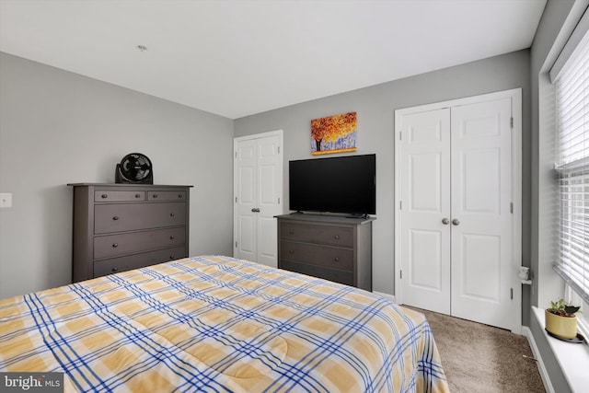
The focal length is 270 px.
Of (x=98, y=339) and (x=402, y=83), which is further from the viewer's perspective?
(x=402, y=83)

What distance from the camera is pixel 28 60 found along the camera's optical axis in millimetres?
2482

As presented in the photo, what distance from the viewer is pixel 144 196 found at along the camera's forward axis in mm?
2863

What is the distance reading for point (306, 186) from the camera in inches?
138

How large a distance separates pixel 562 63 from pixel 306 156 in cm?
250

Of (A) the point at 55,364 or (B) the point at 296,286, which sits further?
(B) the point at 296,286

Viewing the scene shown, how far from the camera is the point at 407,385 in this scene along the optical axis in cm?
111

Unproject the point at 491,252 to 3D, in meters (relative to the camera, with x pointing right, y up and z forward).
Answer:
(1.80, -0.51, 2.44)

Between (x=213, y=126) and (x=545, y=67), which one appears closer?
(x=545, y=67)

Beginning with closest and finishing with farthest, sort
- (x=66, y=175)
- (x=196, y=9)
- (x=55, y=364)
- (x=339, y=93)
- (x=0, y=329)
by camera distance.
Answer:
(x=55, y=364), (x=0, y=329), (x=196, y=9), (x=66, y=175), (x=339, y=93)

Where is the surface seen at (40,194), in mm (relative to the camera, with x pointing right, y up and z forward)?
(-2436, 18, 2576)

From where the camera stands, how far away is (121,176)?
2.86 m

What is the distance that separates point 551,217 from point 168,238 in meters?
3.46

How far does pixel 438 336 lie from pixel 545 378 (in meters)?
0.70

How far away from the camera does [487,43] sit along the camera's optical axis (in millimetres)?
2229

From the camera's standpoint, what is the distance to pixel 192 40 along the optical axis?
2.19m

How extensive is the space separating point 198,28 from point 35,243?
2.50 metres

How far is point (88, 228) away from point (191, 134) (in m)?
1.89

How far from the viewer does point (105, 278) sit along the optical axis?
1.67m

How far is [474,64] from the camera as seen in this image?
2.52 m

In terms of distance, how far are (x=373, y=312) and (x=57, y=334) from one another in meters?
1.27

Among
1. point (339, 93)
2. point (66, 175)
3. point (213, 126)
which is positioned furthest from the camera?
point (213, 126)

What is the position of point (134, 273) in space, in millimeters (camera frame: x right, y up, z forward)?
(-1054, -510, 1770)
